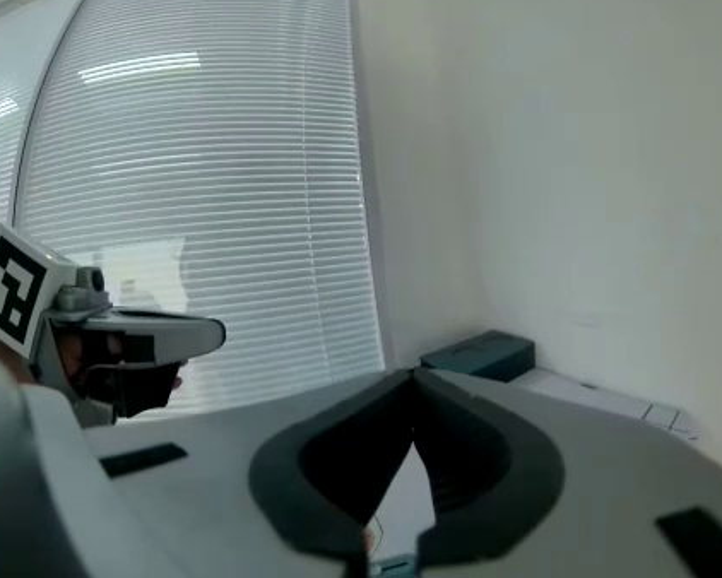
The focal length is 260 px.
How much farther off is point [312, 279] than point [585, 243]? Tell me briefly.
About 327 millimeters.

Quick one: point [580, 265] or point [493, 371], which is farther out from the camera? Answer in a sentence.
That's point [493, 371].

Given 1000 millimeters, is point [372, 247] nearer the camera than that? Yes or no?
Yes

How far is point [317, 48] from me, looking through this camera? Answer in a sentence.
It's roughly 616 millimeters from the lens.

i need the depth for point [377, 82]
Answer in a sentence.
It's about 641 millimeters away.

